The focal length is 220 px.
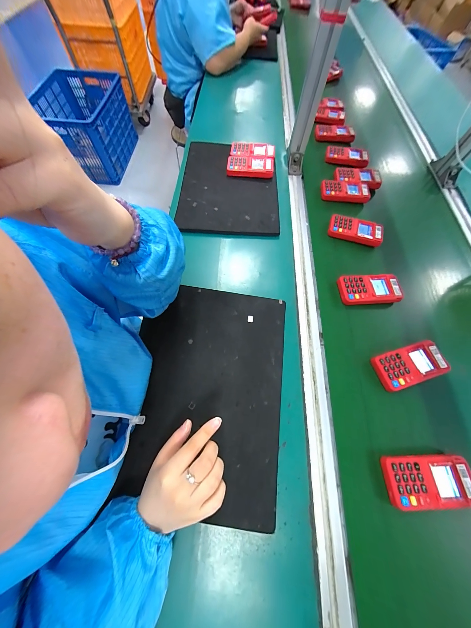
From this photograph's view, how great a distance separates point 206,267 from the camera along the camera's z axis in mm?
556

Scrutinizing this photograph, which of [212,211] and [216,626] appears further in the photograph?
[212,211]

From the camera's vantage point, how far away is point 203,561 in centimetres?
27.6

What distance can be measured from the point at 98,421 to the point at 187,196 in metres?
0.51

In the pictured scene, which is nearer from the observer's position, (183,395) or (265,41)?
(183,395)

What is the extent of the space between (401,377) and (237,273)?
35.7 centimetres

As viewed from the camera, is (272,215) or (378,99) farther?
(378,99)

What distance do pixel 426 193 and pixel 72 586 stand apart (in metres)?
1.07

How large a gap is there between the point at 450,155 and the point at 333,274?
0.48 m

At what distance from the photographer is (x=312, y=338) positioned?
413 millimetres

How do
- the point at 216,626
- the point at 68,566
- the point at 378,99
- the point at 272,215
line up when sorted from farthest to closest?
the point at 378,99
the point at 272,215
the point at 216,626
the point at 68,566

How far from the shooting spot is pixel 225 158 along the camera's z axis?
0.60 m

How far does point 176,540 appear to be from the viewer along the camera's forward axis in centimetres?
27.9

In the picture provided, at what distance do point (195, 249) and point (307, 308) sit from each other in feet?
0.97

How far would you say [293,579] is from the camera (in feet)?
0.90

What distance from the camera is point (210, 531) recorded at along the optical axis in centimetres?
28.7

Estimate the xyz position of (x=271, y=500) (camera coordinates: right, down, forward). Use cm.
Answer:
(4.9, 25.2, 29.3)

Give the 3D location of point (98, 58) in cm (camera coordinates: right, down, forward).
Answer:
(-106.3, -198.3, 168.2)

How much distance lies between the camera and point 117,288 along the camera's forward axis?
23.9 centimetres

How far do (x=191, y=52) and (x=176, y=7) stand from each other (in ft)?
0.36

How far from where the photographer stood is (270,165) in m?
0.57

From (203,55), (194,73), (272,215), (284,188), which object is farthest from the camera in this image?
(194,73)

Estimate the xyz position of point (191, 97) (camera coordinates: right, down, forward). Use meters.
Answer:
(-0.198, -0.978, 0.977)
